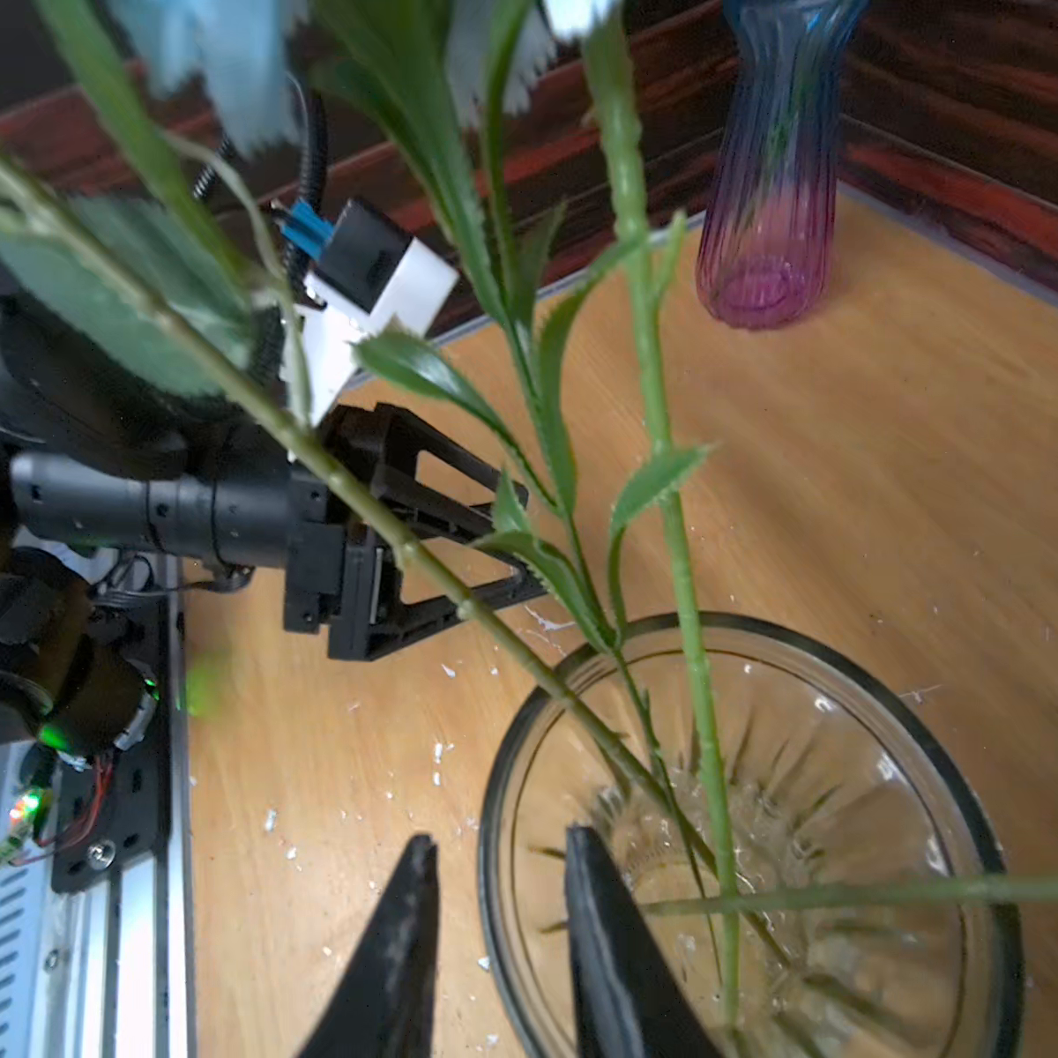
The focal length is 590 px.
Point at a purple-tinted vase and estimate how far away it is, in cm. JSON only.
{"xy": [767, 240], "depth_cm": 46.4}
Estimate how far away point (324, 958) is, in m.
0.316
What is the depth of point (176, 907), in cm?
34.7
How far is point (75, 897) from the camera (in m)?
0.362
